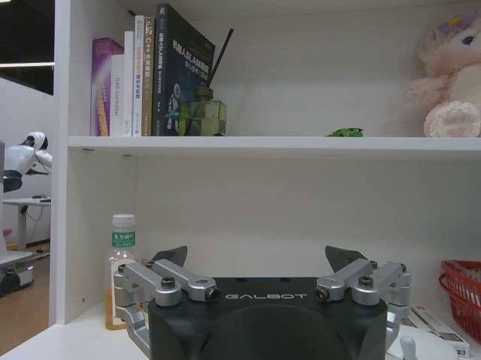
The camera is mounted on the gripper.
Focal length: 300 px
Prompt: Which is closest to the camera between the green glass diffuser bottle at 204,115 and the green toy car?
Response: I'd say the green toy car.

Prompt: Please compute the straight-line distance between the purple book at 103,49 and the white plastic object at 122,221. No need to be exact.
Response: 341 mm or so.

